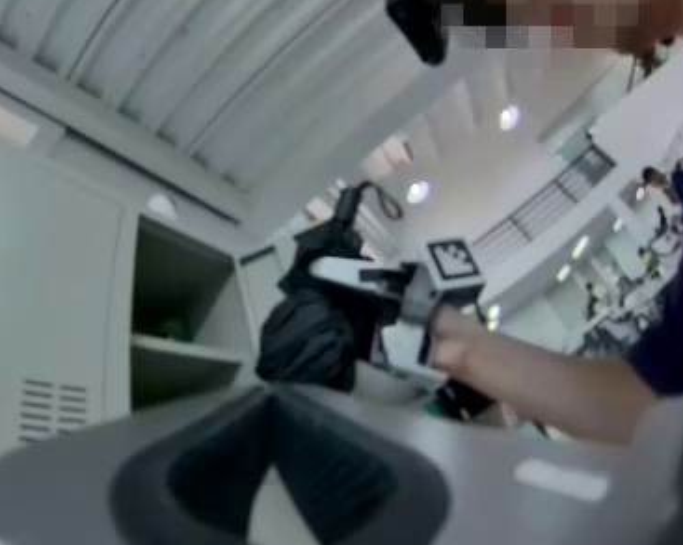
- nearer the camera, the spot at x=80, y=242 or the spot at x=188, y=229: The spot at x=80, y=242.
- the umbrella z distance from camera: 29.2 cm.
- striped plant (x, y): Not in this picture.
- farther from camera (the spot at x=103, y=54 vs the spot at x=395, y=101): The spot at x=395, y=101.
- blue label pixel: Blue label not found.
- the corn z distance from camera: No corn visible.
